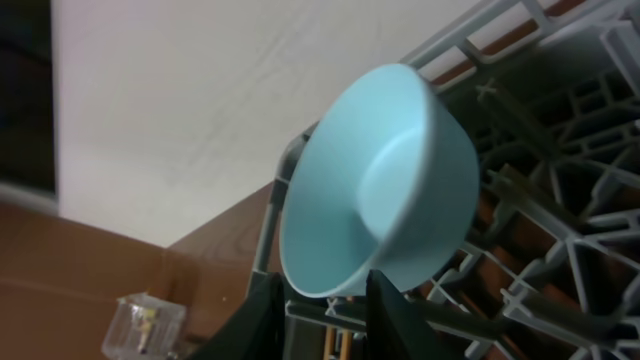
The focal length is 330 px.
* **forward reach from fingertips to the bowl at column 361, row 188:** 11.8 cm
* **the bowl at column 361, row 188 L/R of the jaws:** right
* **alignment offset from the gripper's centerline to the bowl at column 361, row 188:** right: 2.8 cm / down: 2.3 cm
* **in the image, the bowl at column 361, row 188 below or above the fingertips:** above
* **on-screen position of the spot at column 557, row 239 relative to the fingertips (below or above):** above
